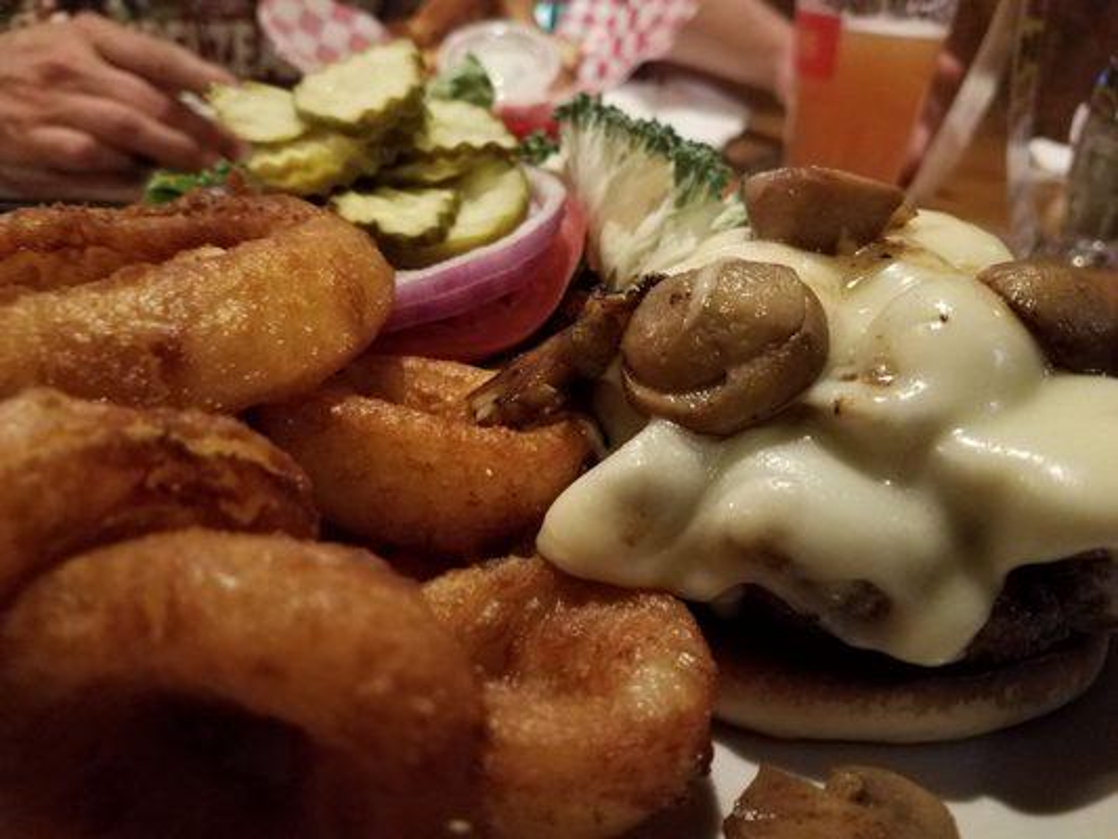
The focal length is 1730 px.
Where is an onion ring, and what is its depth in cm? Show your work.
Pixel: (424, 460)
Opposite edges: (256, 414), (559, 493)
Size in the image = sqrt((559 - 256)**2 + (493 - 414)**2) = 313 px
True size ~ 7.7 cm
Distance = focal length * true size / size in the image = 1730 * 7.7 / 313 = 42.6 cm
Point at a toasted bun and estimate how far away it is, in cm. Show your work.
Pixel: (892, 693)
Opposite edges: (720, 697), (1093, 680)
Size in the image = sqrt((1093 - 720)**2 + (697 - 680)**2) = 373 px
True size ~ 8.9 cm
Distance = focal length * true size / size in the image = 1730 * 8.9 / 373 = 41.3 cm
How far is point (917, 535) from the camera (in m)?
0.399
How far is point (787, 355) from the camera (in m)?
0.407
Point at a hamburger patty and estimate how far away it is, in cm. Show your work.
Pixel: (999, 640)
Opposite edges: (705, 619), (1116, 603)
Size in the image = sqrt((1116 - 705)**2 + (619 - 603)**2) = 411 px
True size ~ 9.7 cm
Distance = focal length * true size / size in the image = 1730 * 9.7 / 411 = 40.8 cm
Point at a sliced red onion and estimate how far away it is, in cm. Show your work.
Pixel: (481, 265)
Opposite edges: (384, 330), (565, 200)
Size in the image = sqrt((565 - 384)**2 + (330 - 200)**2) = 223 px
True size ~ 6.8 cm
Distance = focal length * true size / size in the image = 1730 * 6.8 / 223 = 52.8 cm
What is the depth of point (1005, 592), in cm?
40.8
